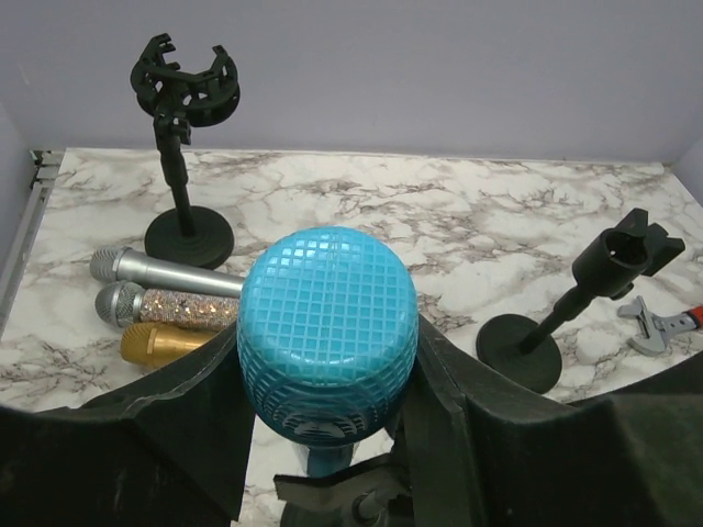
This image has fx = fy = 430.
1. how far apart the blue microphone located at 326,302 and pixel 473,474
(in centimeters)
I'd say 5.0 centimeters.
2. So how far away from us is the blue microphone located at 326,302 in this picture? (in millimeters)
Close to 99 millimeters.
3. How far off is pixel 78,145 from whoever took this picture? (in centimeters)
63.7 centimeters, roughly.
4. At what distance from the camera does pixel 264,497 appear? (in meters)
Depth: 0.406 meters.
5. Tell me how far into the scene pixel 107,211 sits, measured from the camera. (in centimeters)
Roughly 57.1 centimeters from the viewpoint.
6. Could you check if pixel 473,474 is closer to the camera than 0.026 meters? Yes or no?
no
